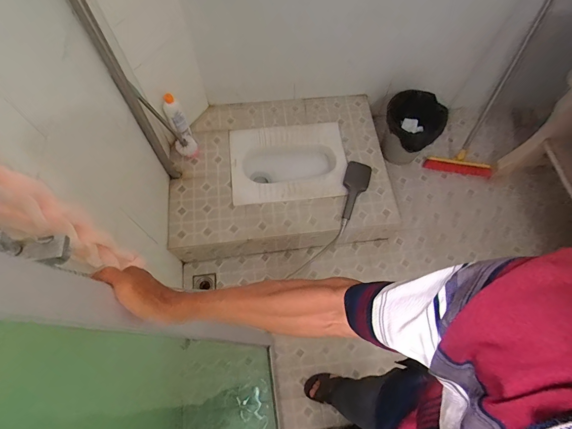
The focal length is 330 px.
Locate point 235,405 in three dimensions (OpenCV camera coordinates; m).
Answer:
(-0.192, 0.723, 1.263)

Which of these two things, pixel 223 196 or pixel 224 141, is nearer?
pixel 223 196

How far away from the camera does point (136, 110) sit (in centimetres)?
103.8

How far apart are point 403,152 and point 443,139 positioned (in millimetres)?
296

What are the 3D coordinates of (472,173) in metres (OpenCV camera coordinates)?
(0.844, -0.187, 1.505)

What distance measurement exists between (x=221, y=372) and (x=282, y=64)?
1.286 meters

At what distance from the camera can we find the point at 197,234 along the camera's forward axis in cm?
128.9

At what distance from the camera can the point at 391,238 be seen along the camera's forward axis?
1467mm

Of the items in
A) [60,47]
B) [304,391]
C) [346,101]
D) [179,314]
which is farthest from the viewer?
[346,101]

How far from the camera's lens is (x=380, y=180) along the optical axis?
4.542ft

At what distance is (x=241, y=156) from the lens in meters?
1.530

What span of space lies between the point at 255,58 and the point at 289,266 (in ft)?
2.947

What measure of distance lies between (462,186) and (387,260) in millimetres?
496

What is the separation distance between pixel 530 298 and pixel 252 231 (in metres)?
1.151

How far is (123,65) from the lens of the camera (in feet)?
3.469

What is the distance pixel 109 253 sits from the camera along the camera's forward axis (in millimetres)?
684

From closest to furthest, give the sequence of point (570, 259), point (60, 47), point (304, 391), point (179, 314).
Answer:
point (570, 259) < point (179, 314) < point (60, 47) < point (304, 391)

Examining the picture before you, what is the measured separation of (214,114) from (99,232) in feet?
3.364

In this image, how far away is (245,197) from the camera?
4.559ft

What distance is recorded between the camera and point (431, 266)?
1.370m

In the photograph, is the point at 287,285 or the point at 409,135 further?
the point at 409,135

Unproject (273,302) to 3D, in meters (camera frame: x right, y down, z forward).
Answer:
(-0.016, 0.112, 0.422)
